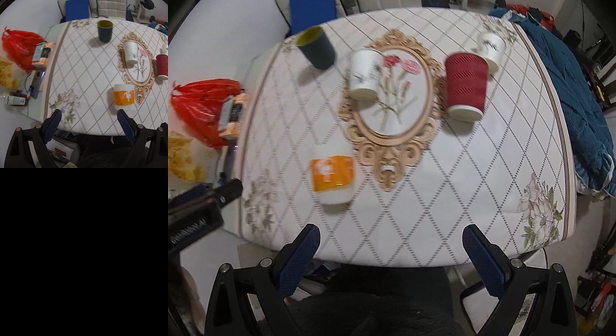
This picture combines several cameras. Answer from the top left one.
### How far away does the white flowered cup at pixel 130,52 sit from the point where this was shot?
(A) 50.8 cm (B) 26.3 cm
B

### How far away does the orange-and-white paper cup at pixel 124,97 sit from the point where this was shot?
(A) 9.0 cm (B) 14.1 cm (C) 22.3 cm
C

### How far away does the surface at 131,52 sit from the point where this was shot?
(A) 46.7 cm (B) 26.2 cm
B

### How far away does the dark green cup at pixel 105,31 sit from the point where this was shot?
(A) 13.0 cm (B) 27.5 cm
B

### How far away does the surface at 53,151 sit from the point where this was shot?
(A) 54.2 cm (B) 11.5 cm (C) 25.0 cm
A

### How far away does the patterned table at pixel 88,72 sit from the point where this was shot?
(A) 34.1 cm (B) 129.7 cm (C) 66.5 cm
A

